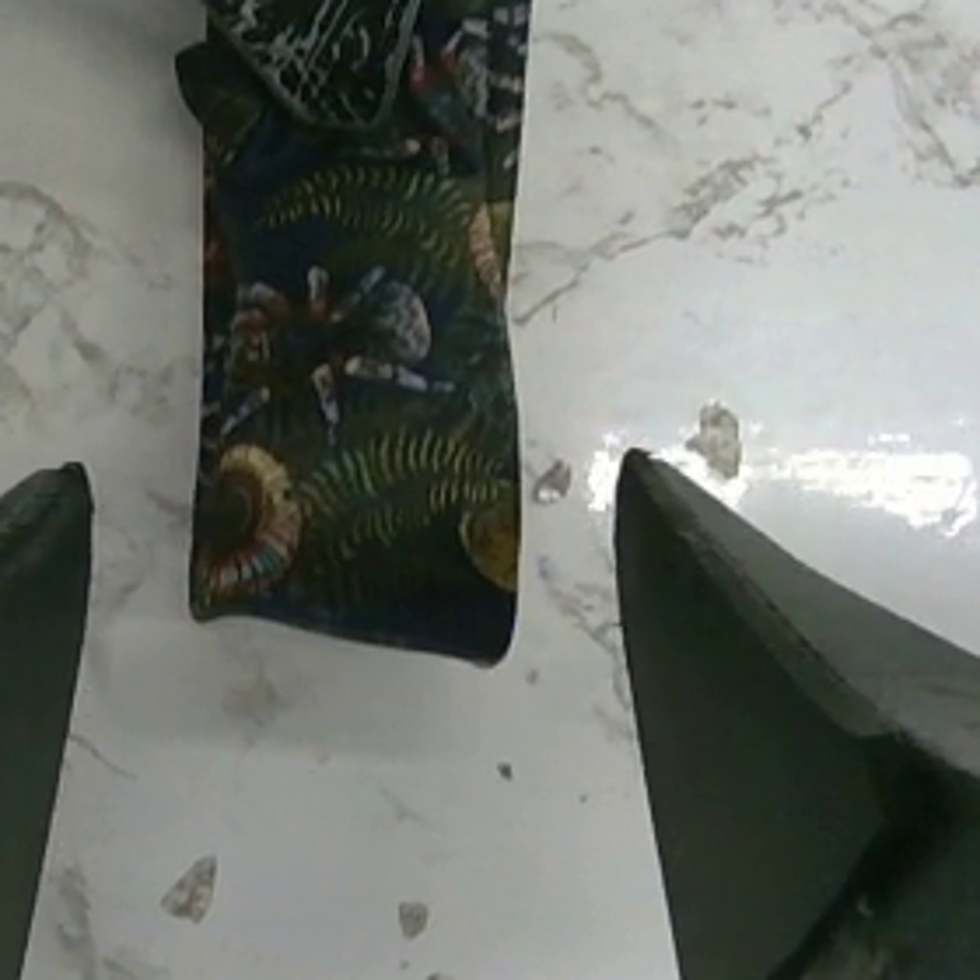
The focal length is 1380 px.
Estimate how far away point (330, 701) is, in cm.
20.5
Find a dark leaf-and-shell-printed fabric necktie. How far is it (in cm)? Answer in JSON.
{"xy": [362, 446], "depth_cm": 16.5}
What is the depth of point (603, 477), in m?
0.20
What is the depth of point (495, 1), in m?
0.19
